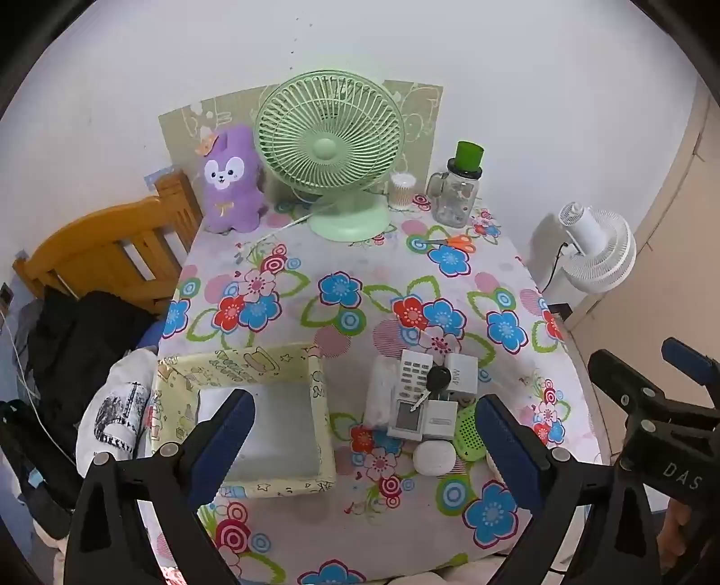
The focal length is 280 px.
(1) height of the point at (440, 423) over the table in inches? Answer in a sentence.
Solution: It's 1.1 inches up.
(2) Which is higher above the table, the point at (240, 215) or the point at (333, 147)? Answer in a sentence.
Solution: It's the point at (333, 147).
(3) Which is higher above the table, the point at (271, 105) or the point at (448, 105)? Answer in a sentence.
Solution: The point at (271, 105) is higher.
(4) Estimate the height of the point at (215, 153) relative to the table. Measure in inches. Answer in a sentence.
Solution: It's 6.9 inches up.
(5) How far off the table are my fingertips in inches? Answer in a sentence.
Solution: I'd estimate 9.1 inches.
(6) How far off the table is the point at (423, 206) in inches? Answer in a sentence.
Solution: It's 0.0 inches up.
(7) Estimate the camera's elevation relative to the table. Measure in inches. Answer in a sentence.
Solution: The camera is at 14.1 inches.
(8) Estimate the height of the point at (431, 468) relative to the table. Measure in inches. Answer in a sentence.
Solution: Its height is 0.7 inches.
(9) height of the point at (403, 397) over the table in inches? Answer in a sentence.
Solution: It's 0.7 inches up.
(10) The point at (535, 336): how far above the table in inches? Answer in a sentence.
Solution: Its height is 0.0 inches.
